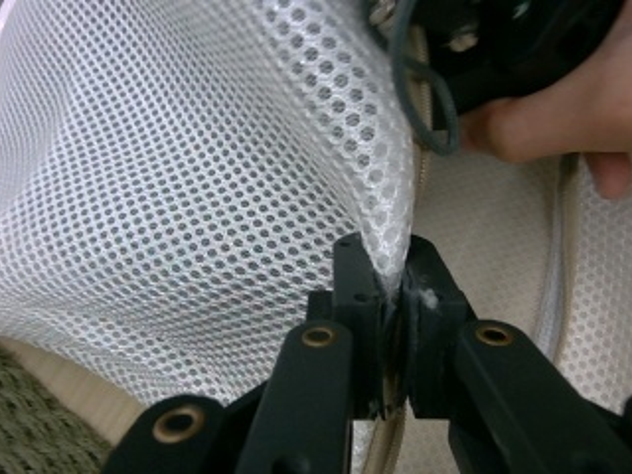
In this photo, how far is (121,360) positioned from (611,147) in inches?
7.46

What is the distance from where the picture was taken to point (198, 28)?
0.134m

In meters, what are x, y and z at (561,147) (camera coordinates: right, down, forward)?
(0.076, -0.028, 0.128)

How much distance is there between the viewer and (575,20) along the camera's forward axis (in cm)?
11.1

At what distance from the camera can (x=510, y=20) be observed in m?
0.116

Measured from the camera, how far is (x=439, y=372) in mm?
76

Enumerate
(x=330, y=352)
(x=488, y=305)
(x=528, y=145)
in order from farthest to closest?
(x=488, y=305) > (x=528, y=145) > (x=330, y=352)

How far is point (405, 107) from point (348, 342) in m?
0.053

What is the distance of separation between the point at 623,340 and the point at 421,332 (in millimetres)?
120

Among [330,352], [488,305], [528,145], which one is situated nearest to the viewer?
[330,352]

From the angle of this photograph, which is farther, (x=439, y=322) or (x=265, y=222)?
(x=265, y=222)

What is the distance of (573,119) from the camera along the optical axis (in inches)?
4.73

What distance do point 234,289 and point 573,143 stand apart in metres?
0.116

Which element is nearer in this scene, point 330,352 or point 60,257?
point 330,352

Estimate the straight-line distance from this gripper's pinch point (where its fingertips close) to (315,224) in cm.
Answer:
2.5

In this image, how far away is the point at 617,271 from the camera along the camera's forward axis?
0.156 m

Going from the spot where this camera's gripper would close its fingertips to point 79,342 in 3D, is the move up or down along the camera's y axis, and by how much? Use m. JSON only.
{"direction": "down", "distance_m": 0.035}

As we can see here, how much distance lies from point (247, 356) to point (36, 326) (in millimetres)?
98

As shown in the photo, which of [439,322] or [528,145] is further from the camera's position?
[528,145]

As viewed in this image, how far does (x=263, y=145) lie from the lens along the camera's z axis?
5.23 inches

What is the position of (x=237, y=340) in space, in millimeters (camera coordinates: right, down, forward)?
(-27, 37, 155)

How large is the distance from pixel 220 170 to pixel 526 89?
103 millimetres

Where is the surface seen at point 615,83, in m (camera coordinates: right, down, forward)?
(0.081, -0.042, 0.110)

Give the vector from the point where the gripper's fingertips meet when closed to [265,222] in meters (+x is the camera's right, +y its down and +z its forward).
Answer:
(-0.033, -0.012, 0.022)

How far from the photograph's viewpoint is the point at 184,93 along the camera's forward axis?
0.519ft

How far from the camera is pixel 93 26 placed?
17.5cm

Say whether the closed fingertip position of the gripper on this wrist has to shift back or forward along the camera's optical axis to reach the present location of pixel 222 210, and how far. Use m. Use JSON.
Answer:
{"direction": "forward", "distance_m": 0.030}
